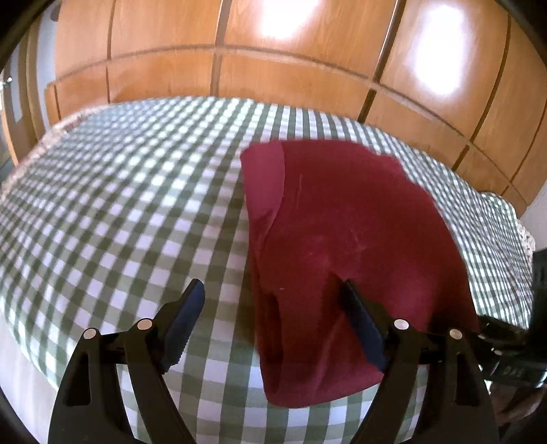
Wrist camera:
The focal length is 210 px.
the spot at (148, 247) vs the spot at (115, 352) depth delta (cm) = 13.4
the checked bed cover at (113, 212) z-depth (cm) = 20.4
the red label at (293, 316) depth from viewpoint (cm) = Red label not visible
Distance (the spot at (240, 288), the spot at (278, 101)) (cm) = 48.3
